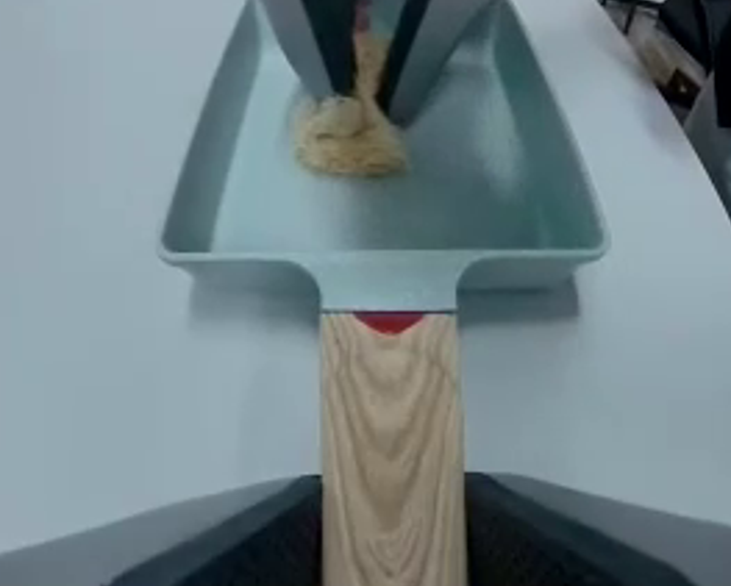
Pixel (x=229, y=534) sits 6.8 centimeters from the camera.
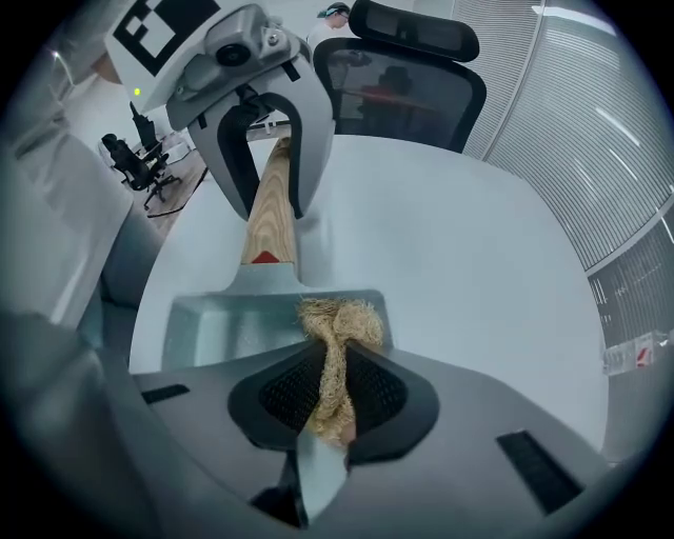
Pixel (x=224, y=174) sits 9.6 centimeters from the camera.
